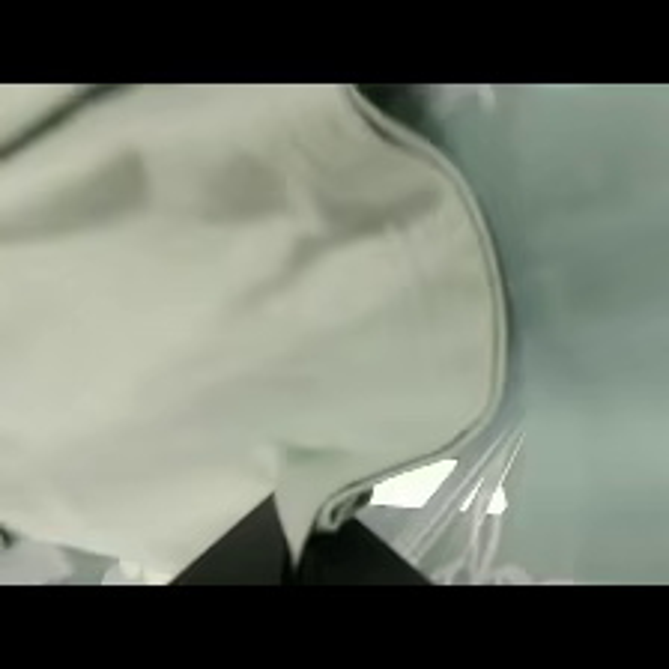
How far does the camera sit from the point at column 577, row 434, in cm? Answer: 16.3 cm
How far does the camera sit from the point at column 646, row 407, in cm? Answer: 14.9 cm
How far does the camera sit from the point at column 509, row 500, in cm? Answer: 18.6 cm
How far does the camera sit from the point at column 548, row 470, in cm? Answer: 17.4 cm
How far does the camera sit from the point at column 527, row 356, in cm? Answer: 16.2 cm
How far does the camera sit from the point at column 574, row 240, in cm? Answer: 14.1 cm
